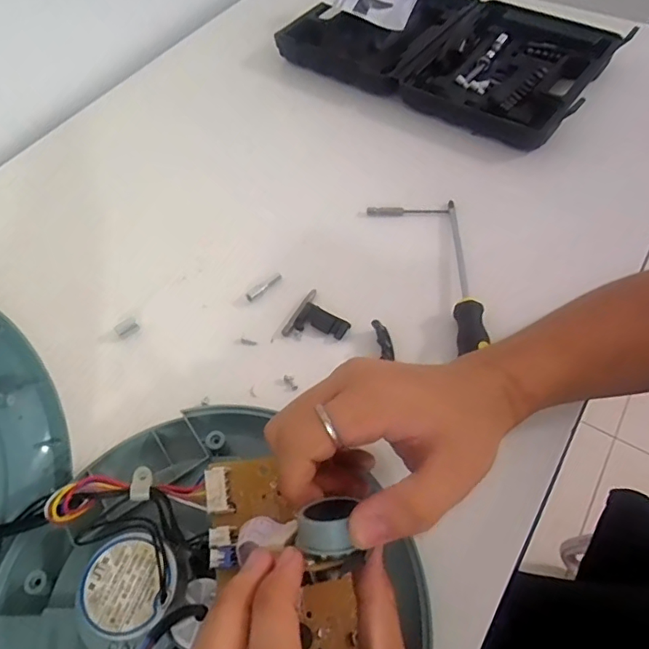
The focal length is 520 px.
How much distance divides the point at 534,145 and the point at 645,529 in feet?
1.467

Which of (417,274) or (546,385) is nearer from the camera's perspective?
(546,385)

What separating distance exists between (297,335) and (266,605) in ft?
0.775

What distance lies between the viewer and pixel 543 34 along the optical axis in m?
0.563

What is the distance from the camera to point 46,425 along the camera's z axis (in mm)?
337

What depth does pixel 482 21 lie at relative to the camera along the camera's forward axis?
0.594 metres

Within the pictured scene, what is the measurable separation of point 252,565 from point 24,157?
49.8cm

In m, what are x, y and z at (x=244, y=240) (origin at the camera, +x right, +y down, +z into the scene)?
(-0.073, -0.076, 0.473)

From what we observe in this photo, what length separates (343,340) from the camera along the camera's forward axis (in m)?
0.408

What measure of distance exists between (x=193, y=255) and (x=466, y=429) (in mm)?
307

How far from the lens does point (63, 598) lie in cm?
29.1

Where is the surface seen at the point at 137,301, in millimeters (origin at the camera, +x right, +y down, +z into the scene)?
(-157, -19, 438)

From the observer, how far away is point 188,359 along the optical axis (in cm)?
40.8

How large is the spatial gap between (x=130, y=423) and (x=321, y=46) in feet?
1.473

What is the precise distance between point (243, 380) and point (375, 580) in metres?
0.192

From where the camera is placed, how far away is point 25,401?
32.6 cm

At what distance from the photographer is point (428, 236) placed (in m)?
0.456

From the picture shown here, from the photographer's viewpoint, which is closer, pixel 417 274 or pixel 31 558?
pixel 31 558

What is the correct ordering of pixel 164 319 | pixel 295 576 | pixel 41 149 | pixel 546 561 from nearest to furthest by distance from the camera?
pixel 295 576 < pixel 164 319 < pixel 41 149 < pixel 546 561

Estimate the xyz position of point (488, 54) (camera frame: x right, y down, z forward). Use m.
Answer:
(0.177, -0.292, 0.565)

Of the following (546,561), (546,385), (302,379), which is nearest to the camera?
(546,385)

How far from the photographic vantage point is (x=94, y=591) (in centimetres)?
26.1

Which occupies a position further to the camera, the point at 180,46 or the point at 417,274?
the point at 180,46
